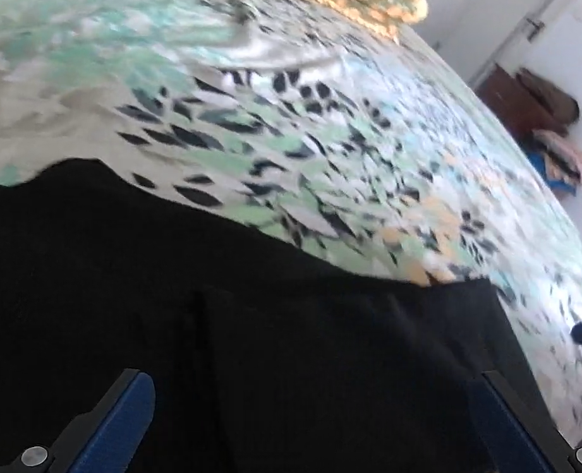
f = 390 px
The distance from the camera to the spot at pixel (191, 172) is thirty-two centimetres.
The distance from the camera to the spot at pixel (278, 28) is sixty-eight centimetres.
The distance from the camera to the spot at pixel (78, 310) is eighteen centimetres.
